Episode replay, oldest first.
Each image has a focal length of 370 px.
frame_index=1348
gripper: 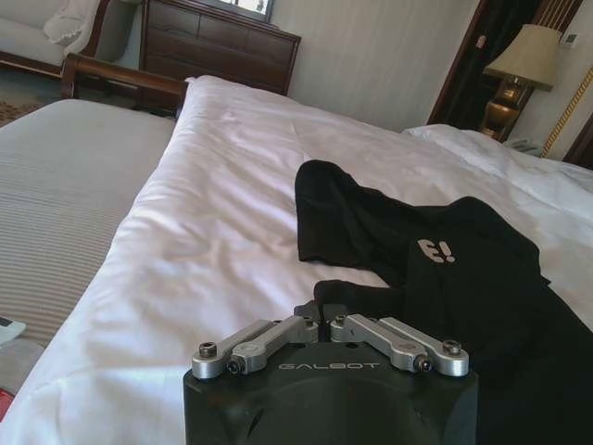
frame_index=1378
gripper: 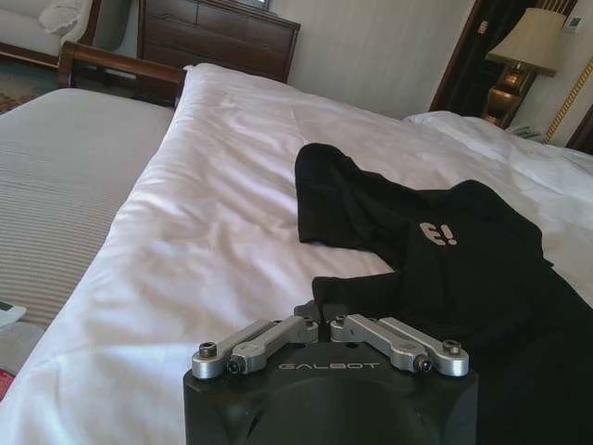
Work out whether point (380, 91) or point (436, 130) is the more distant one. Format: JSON {"answer": "point (380, 91)"}
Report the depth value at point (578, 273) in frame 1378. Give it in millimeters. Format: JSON {"answer_mm": 657}
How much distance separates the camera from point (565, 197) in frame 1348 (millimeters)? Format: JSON {"answer_mm": 1117}
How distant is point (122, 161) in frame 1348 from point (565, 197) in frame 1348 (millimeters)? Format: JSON {"answer_mm": 1315}
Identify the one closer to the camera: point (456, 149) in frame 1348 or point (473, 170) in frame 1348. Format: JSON {"answer": "point (473, 170) in frame 1348"}
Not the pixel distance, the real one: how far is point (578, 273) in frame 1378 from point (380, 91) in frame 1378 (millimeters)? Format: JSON {"answer_mm": 3215}
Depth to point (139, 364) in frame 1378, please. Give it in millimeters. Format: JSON {"answer_mm": 273}
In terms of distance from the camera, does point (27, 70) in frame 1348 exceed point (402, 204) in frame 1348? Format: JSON {"answer": true}
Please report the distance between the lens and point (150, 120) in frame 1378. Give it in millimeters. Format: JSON {"answer_mm": 1249}
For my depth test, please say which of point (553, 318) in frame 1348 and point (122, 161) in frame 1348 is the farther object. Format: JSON {"answer": "point (122, 161) in frame 1348"}
